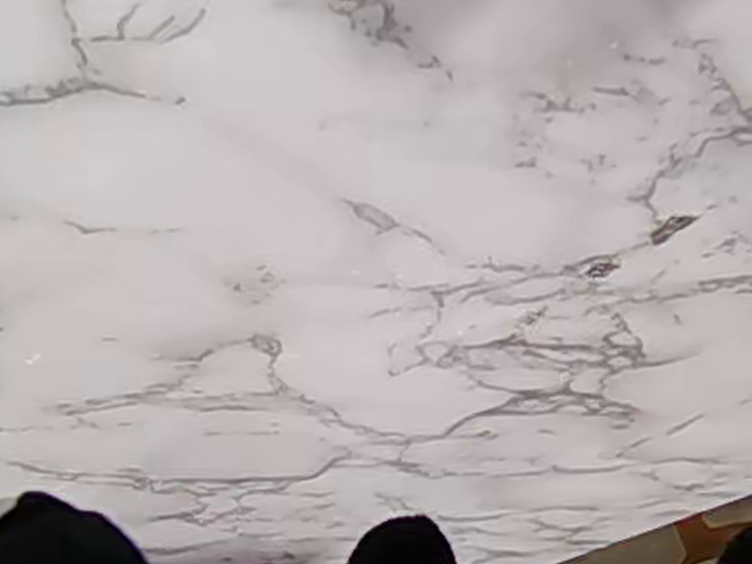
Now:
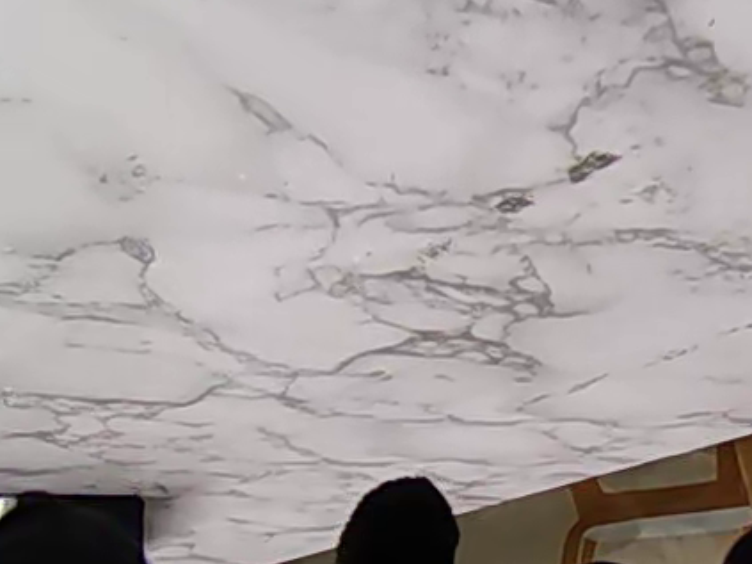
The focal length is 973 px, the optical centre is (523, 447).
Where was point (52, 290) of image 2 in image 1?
[193, 387]
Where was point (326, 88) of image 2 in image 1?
[427, 189]
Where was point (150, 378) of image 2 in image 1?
[278, 456]
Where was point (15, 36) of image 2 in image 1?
[163, 178]
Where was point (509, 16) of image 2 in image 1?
[586, 110]
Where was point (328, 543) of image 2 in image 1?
out of view
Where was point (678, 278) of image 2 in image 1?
out of view
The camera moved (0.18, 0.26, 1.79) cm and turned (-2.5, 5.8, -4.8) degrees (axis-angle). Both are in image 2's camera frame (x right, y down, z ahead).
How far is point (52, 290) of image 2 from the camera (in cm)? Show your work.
Match in image 1: (193, 387)
Lens distortion: small
Corrected for the turn = (193, 387) rotated by (2.5, -5.8, 4.8) degrees = (86, 308)
Parallax in x = 86 - 52 = 34 px
Pixels from centre = 86 - 523 = -437 px
Depth = (focal length * move right - pixels from centre * move ahead) / parallax = (973 * 0.18 - (-437) * 1.79) / 34 = (175.14 - (-782.23)) / 34 = 957.37 / 34 = 28.2 cm
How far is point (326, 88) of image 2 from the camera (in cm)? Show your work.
Match in image 1: (427, 189)
Lens distortion: small
Corrected for the turn = (427, 189) rotated by (2.5, -5.8, 4.8) degrees = (349, 127)
Parallax in y = 127 - 88 = 39 px
Pixels from centre = 127 - 447 = -320 px
Depth = (focal length * move down - pixels from centre * move ahead) / parallax = (973 * 0.26 - (-320) * 1.79) / 39 = (252.98 - (-572.8)) / 39 = 825.78 / 39 = 21.2 cm
